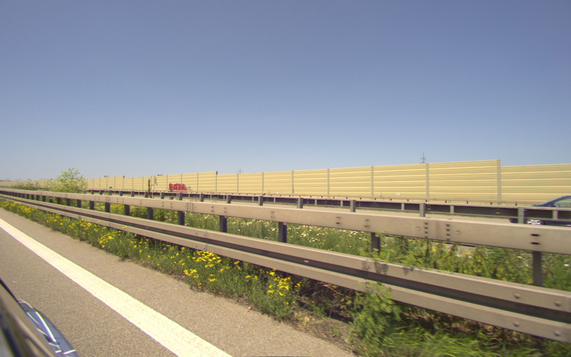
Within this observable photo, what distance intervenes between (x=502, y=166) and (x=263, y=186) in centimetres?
2490

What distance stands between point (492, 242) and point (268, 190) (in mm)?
35563

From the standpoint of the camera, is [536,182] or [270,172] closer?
[536,182]

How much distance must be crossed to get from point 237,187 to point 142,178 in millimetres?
30216

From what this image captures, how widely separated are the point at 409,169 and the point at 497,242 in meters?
26.1

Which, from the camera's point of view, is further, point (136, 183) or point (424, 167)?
point (136, 183)

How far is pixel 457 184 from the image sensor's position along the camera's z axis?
78.8ft

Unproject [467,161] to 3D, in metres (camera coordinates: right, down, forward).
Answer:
(14.83, -1.22, 23.57)

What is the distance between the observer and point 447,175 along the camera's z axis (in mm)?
24488

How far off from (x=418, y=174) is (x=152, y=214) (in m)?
23.5

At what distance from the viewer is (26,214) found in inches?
479

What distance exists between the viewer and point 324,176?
106ft

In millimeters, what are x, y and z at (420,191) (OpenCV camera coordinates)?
(12155, 1170, 25822)

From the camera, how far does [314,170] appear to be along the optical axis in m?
33.3

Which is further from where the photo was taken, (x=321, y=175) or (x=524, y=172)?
(x=321, y=175)

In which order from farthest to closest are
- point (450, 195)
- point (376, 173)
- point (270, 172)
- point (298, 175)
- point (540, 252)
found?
1. point (270, 172)
2. point (298, 175)
3. point (376, 173)
4. point (450, 195)
5. point (540, 252)

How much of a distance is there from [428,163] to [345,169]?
807 centimetres

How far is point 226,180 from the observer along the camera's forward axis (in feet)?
143

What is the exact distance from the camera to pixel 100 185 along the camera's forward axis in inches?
3033

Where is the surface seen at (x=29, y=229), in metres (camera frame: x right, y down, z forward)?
(-8.24, 1.66, 9.72)

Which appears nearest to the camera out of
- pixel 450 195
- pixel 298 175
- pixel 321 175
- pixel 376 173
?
pixel 450 195

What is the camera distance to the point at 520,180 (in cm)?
2140

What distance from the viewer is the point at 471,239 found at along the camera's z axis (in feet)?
7.91
